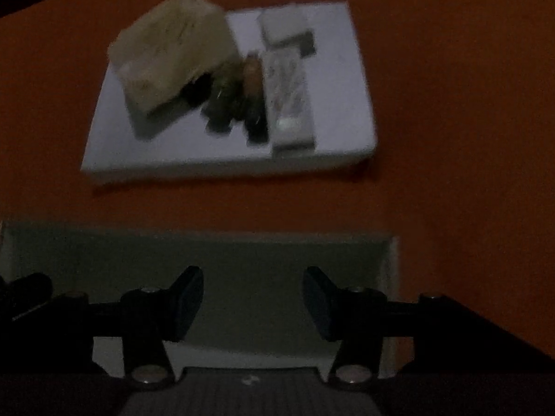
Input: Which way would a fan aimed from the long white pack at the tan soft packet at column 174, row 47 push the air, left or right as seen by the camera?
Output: left
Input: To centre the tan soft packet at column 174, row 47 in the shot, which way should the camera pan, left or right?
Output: left
